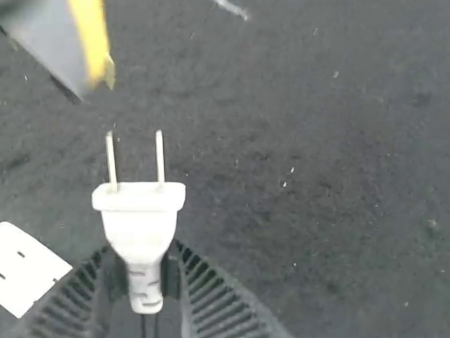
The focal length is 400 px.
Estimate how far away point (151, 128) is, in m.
0.23
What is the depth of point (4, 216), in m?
0.20
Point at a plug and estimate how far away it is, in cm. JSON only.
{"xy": [139, 214], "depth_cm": 11.4}
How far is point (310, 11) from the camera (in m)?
0.28
